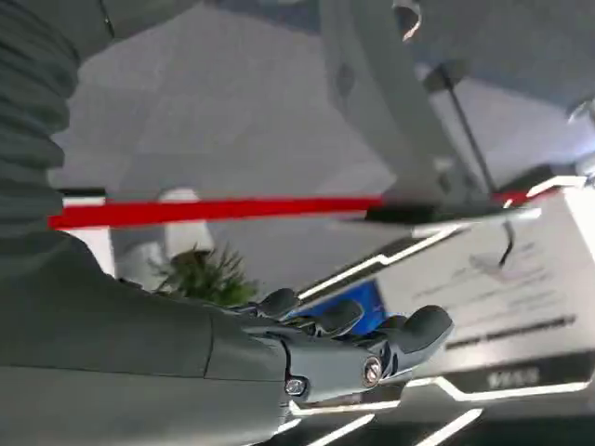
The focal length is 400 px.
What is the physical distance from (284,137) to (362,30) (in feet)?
4.699

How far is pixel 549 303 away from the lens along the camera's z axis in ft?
14.271

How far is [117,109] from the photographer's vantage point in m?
1.914

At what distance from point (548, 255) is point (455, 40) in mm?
3476

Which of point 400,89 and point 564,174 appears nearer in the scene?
point 400,89

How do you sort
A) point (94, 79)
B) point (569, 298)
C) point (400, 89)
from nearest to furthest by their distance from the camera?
point (400, 89) < point (94, 79) < point (569, 298)

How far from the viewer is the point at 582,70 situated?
8.362 feet

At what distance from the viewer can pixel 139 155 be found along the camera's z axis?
7.727 ft

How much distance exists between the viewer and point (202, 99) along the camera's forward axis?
1995mm

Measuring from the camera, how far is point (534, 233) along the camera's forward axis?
14.833ft

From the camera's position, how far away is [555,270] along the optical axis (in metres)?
4.330

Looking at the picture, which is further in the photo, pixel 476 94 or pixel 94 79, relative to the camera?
pixel 476 94

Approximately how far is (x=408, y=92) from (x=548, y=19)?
1464 millimetres

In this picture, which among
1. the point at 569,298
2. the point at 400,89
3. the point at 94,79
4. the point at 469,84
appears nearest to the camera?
the point at 400,89

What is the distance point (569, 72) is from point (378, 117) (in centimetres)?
229.0

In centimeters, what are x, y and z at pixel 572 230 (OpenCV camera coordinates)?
(306.6, 8.8, 422.9)

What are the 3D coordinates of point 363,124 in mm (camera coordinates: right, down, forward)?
(189, -284, 1143)

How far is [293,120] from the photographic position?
2.372 meters

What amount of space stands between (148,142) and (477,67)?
189.5 cm

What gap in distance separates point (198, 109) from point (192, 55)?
1.264ft

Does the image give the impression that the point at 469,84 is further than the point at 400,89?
Yes

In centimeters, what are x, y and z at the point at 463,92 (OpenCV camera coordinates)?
(105.1, -82.9, 246.9)

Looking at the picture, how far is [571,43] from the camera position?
221.7 cm
